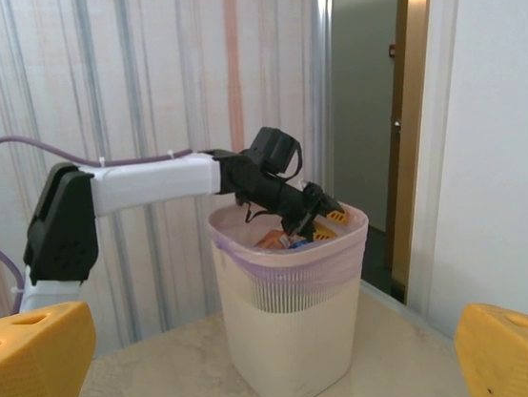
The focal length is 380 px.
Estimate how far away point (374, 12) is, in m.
2.490
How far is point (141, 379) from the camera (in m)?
0.707
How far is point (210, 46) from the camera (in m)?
0.809
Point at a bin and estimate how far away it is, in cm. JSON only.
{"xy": [289, 301], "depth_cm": 56.1}
